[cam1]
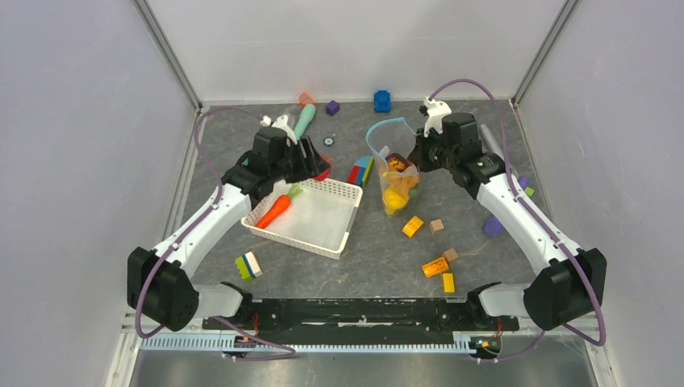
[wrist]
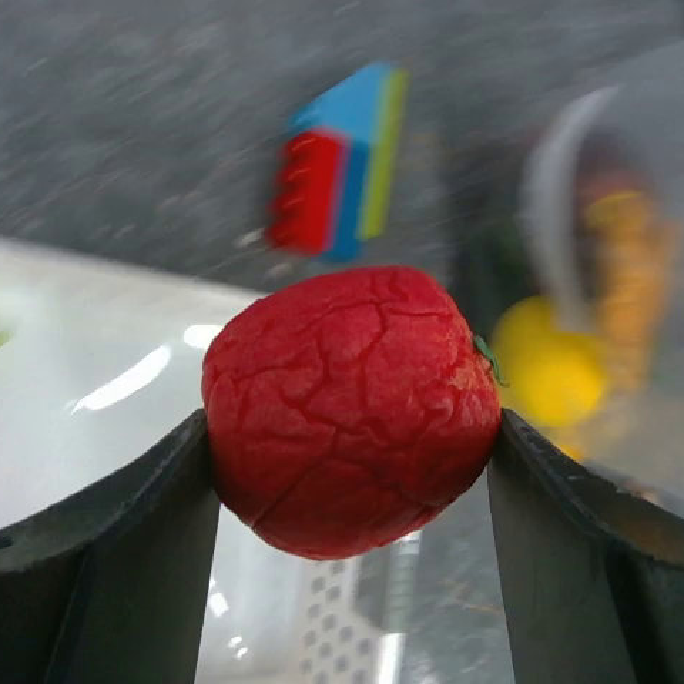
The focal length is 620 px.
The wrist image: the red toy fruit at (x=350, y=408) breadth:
6 cm
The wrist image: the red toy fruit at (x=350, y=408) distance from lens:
11 cm
